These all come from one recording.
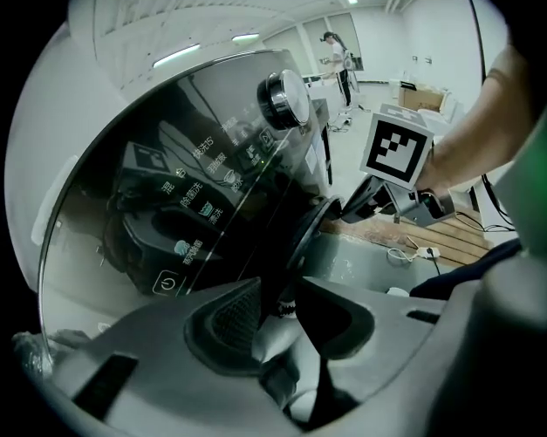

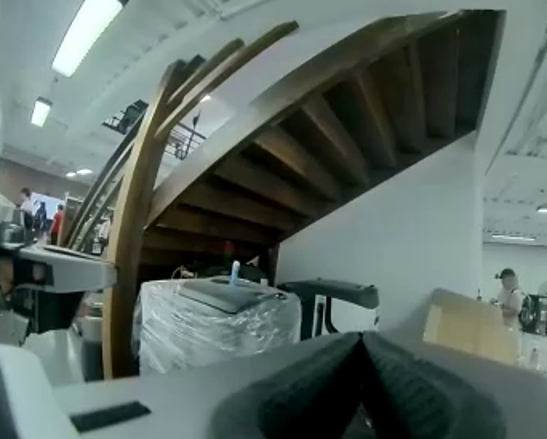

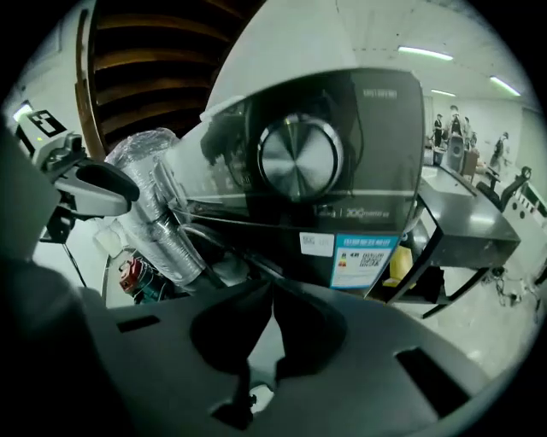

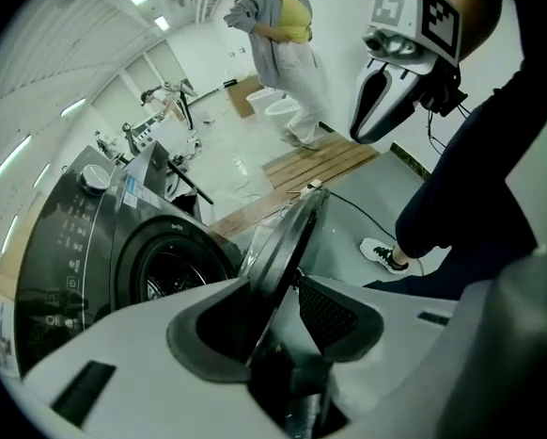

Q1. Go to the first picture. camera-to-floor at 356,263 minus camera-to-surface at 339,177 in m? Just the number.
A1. -0.667

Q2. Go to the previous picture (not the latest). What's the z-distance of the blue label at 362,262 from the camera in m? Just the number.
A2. 0.130

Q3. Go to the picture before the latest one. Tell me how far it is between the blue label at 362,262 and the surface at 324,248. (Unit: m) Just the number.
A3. 0.051

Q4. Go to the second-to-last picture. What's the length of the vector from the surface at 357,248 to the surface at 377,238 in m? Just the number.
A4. 0.024

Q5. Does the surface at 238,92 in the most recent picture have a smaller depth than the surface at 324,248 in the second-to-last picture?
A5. No

